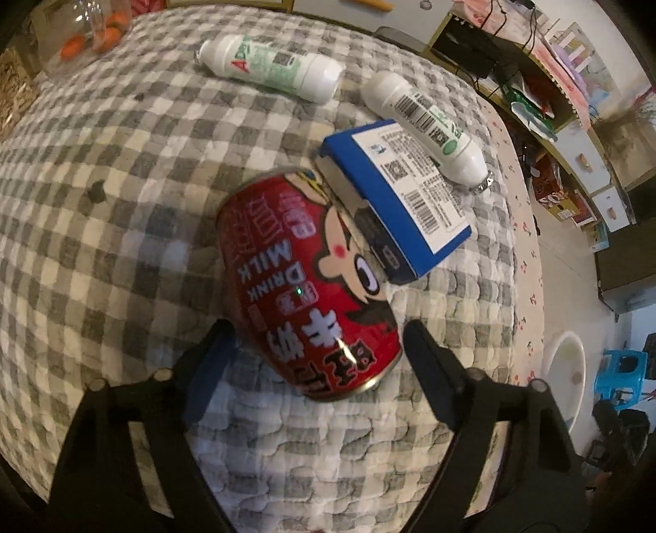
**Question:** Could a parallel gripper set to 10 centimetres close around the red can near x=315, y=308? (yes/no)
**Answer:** yes

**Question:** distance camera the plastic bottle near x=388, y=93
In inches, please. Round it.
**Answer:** I'd estimate 6 inches.

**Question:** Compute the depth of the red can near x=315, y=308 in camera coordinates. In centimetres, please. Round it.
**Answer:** About 8 centimetres from the camera.

